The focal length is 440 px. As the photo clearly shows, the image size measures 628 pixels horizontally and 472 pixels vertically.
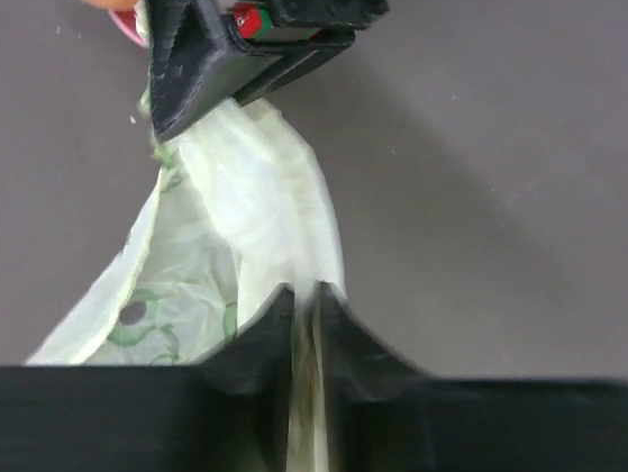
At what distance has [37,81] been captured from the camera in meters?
0.351

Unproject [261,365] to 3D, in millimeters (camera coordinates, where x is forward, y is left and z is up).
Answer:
(81, 10, -24)

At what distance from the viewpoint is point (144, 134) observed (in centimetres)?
33.6

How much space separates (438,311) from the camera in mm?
299

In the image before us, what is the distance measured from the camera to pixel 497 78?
1.017 feet

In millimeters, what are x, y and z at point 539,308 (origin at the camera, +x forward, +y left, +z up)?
(292, -150, -48)

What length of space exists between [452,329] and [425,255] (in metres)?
0.053

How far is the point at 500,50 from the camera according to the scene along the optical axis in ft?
1.022

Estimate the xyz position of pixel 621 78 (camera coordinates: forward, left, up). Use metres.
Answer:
(0.300, -0.209, 0.107)

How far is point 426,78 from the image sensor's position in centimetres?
31.6

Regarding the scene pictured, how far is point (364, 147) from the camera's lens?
316 millimetres

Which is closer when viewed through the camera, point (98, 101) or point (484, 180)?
point (484, 180)

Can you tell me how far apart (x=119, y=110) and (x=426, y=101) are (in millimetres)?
235

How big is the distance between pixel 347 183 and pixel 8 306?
0.280m

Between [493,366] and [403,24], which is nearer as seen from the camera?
[493,366]

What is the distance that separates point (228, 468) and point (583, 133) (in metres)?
0.332

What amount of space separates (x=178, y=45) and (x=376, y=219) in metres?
0.188

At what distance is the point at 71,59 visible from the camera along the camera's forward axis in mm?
350

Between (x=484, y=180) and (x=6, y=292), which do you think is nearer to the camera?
(x=484, y=180)

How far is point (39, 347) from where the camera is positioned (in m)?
0.326

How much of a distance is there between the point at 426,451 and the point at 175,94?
165 millimetres
